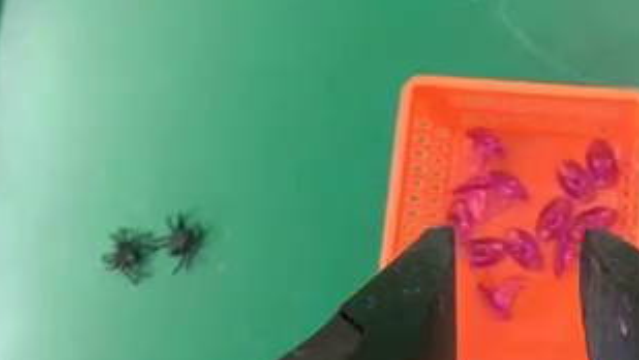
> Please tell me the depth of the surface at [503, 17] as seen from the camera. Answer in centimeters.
34 cm
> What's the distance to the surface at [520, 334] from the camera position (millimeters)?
323 mm
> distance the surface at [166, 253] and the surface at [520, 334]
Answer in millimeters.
206 mm
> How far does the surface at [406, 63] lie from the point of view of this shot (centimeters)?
36 cm
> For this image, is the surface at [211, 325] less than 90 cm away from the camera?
Yes
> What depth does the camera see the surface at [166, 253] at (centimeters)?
41 cm
